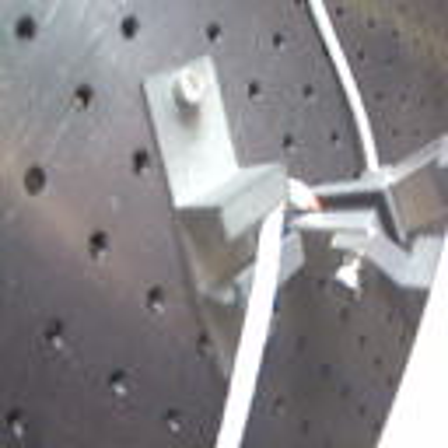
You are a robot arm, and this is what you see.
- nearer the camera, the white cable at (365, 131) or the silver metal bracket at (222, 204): The silver metal bracket
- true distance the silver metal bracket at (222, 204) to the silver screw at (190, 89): 0.036 metres
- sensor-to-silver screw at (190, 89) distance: 0.118 metres
